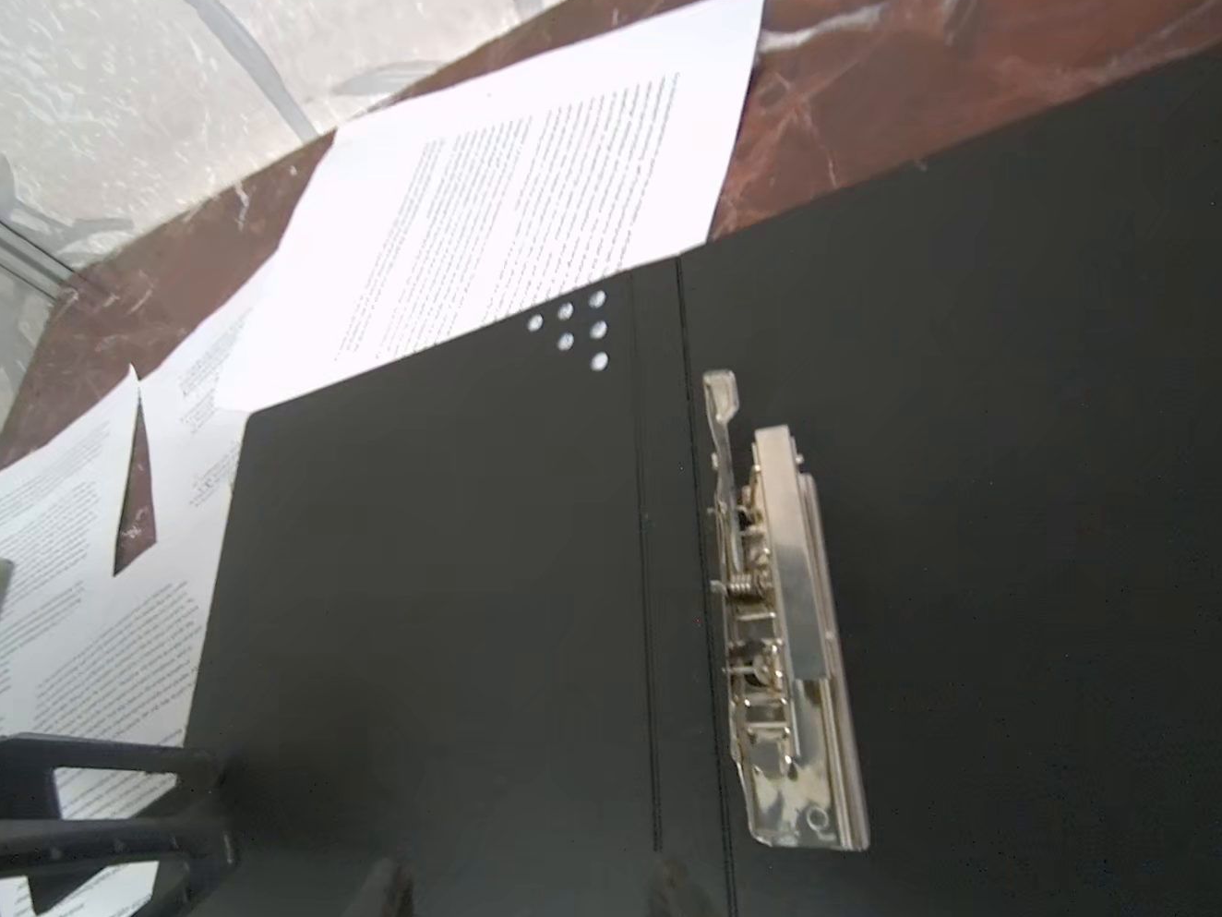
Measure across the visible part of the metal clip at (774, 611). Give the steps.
True size ≈ 3.2 cm
Edges: (722, 620), (832, 603)
Size in the image = √((832 - 722)² + (620 - 603)²) = 111 px
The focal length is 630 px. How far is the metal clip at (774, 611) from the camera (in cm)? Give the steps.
Distance from the camera = focal length × true size / size in the image = 630 × 3.2 / 111 = 18.2 cm
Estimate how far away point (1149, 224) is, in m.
0.173
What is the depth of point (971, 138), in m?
0.207
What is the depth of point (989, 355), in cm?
18.2
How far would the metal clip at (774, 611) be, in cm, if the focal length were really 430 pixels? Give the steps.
Distance from the camera = focal length × true size / size in the image = 430 × 3.2 / 111 = 12.4 cm
